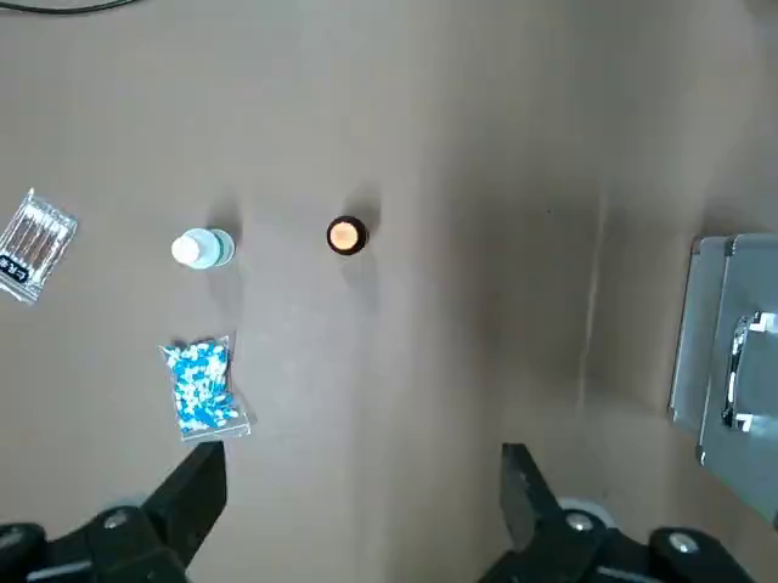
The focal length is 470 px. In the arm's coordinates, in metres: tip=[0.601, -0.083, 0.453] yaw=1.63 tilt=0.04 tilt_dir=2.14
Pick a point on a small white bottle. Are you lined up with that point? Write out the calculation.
Small white bottle: at (201, 248)
Going straight down, the gripper lands at: (378, 299)
Offset right in the picture ≈ -0.190 m
Offset up in the picture ≈ 0.068 m
Picture right, in the arm's axes = (cos(yaw), sin(yaw)) = (cos(1.63), sin(1.63)) = (-0.059, 0.998)
Picture up, in the arm's axes = (-sin(yaw), cos(yaw)) = (-0.998, -0.059)
Move = offset right × picture right + offset up × picture up = -0.190 × (-0.059, 0.998) + 0.068 × (-0.998, -0.059) = (-0.057, -0.194) m
New position = tip + move = (0.601, -0.083) + (-0.057, -0.194) = (0.544, -0.277) m
Distance to move = √((-0.057)² + (-0.194)²) = 0.202 m
Lined up (within 0.02 m)? 0.202 ≥ 0.02, so no
